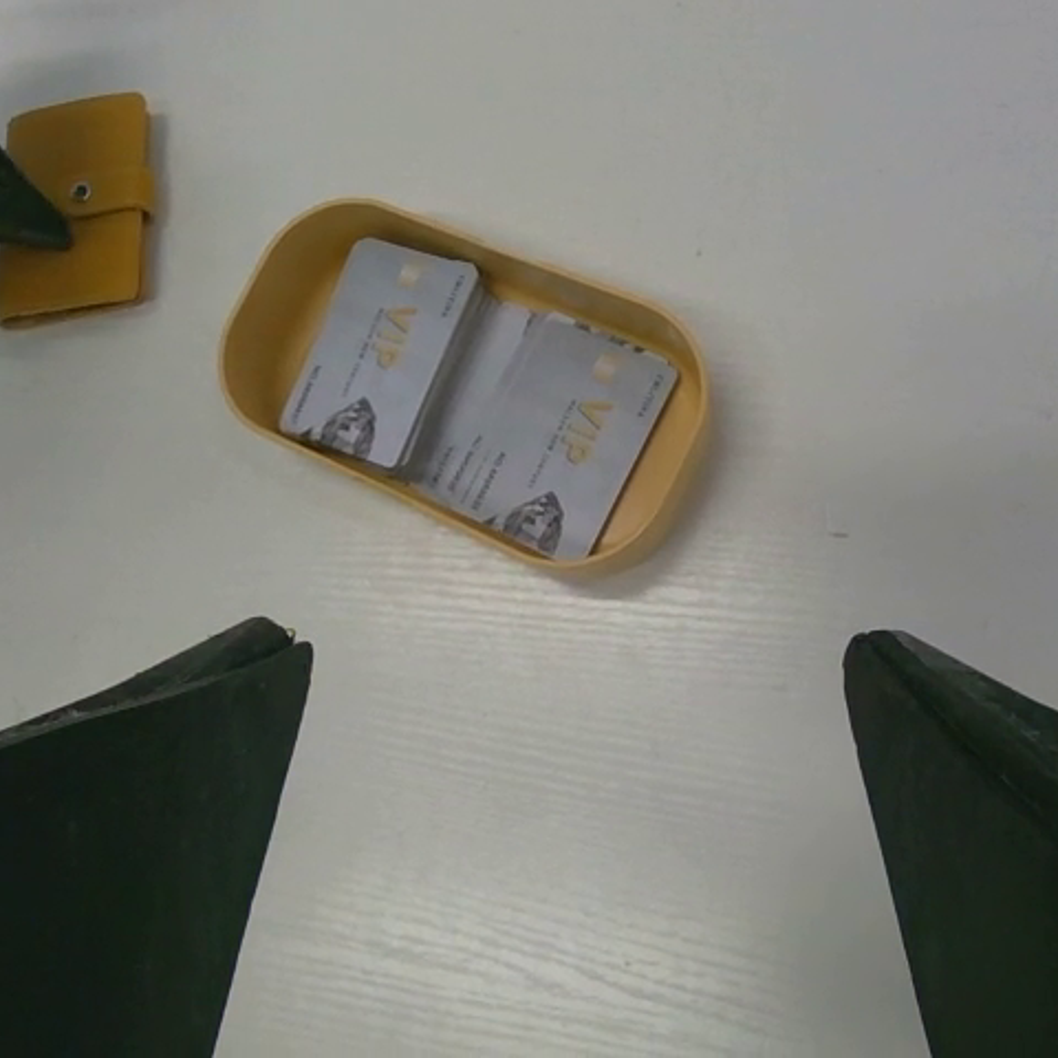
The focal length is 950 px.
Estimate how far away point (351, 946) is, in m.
0.354
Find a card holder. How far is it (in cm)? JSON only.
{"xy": [71, 142], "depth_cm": 43.7}
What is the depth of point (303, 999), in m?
0.353
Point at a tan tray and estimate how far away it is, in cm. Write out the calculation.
Pixel: (274, 325)
Opposite edges: (410, 504), (528, 260)
Apparent span = √((528 − 410)² + (504 − 260)²) = 271 px
Physical span ≈ 10.4 cm
Distance = focal length × physical span / apparent span = 950 × 10.4 / 271 = 36.5 cm
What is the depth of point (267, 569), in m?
0.391
